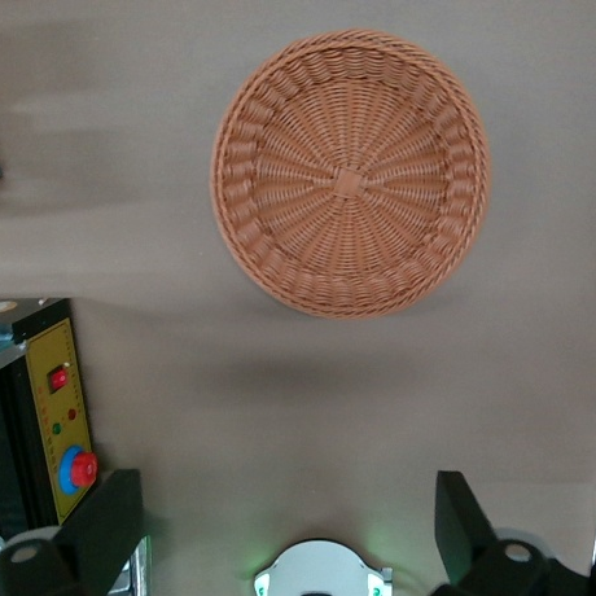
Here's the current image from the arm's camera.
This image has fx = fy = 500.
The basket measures 289 millimetres across.
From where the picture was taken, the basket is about 563 millimetres away.
